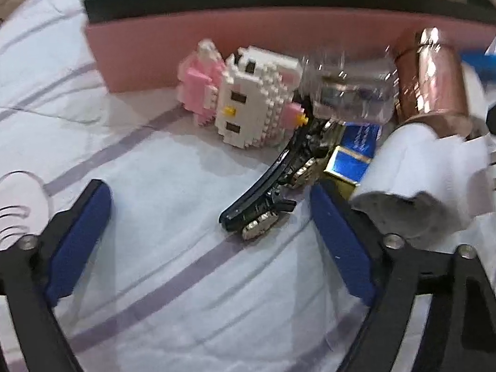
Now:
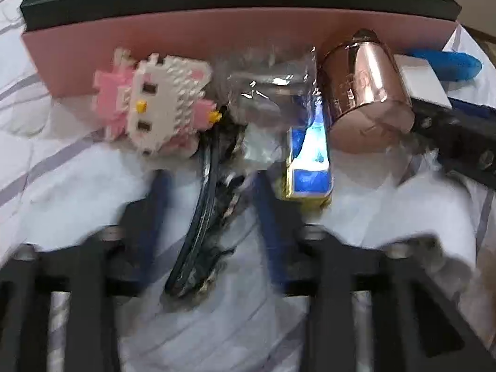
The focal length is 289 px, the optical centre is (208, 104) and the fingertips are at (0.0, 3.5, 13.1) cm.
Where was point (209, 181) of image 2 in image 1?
[275, 171]
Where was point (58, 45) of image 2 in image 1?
[120, 38]
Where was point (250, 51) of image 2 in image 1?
[325, 51]
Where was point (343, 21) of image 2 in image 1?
[402, 24]
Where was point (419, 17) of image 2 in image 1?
[466, 21]
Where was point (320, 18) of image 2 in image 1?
[381, 21]
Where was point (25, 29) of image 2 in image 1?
[86, 22]
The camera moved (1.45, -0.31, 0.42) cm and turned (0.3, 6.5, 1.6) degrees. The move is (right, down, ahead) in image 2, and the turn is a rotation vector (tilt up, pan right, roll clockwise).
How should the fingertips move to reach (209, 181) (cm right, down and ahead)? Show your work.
Same point in image 1: (275, 171)
Lens distortion: small
With the camera's turn undone = (275, 171) rotated by (-0.3, -6.5, -1.6) degrees = (243, 170)
Shift in x = 243 - 209 = 34 px
Pixels from centre = 243 - 208 = 35 px
Depth = (focal length * move right - pixels from centre * move ahead) / shift = (289 * 1.45 - 35 * 0.42) / 34 = (419.05 - 14.7) / 34 = 404.35 / 34 = 11.9 cm
Right of the camera = (x - centre x) * depth / focal length = (209 - 208) * 11.9 / 289 = 0.0 cm
Down from the camera = (y - centre y) * depth / focal length = (181 - 104) * 11.9 / 289 = 3.2 cm
Offset = (right, down, depth) - fingertips = (0.0, 3.2, 11.9) - (0.0, 3.5, 13.1) = (0.0, -0.3, -1.2) cm
Is that point where the fingertips would close? yes
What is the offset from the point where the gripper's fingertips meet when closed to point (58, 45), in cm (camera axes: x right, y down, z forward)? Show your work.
Same point in image 1: (120, 38)
Lens distortion: too large to triangulate
Depth by eye ≈ 12.3 cm
Right of the camera ≈ -7.1 cm
Down from the camera ≈ -2.8 cm
Offset = (right, down, depth) - fingertips = (-7.1, -2.8, 12.3) - (0.0, 3.5, 13.1) = (-7.1, -6.3, -0.8) cm
Is that point where the fingertips would close? no
